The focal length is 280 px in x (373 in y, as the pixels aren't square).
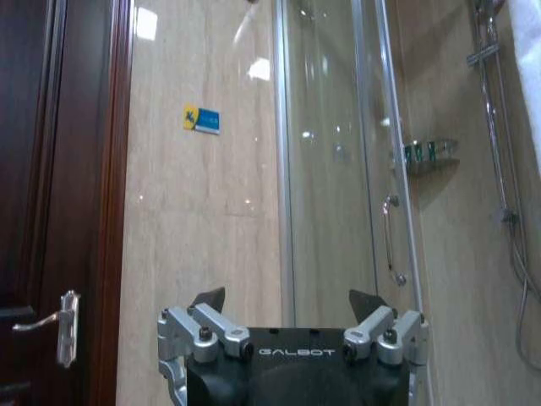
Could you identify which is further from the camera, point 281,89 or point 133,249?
point 281,89

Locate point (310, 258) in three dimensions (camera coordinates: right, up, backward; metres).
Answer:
(0.129, -0.142, -1.003)

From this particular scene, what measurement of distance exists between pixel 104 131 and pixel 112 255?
0.879ft

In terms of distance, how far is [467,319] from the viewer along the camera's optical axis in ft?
3.988

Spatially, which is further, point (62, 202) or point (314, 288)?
point (314, 288)

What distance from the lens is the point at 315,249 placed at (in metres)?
0.982

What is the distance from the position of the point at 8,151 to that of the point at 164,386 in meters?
0.642

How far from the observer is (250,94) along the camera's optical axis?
104.4 centimetres

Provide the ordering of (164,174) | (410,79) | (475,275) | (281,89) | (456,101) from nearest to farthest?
(164,174) < (281,89) < (475,275) < (456,101) < (410,79)

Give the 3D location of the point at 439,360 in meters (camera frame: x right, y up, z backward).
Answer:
(0.772, -0.544, -1.284)

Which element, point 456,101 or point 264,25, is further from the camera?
point 456,101

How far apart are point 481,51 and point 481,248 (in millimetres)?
651

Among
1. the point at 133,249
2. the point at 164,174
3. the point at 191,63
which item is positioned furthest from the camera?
the point at 191,63

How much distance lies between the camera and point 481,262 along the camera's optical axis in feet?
3.907

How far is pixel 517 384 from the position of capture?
3.466ft

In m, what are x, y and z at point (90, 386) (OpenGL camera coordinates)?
(-0.457, -0.334, -0.673)

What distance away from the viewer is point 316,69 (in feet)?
3.396

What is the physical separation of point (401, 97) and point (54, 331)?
1683 mm

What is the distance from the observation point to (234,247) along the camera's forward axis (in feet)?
3.023

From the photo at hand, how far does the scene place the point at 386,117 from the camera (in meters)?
0.707

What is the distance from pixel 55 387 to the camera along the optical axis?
0.718m

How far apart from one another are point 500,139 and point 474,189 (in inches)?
7.16

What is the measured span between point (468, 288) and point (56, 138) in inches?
63.81
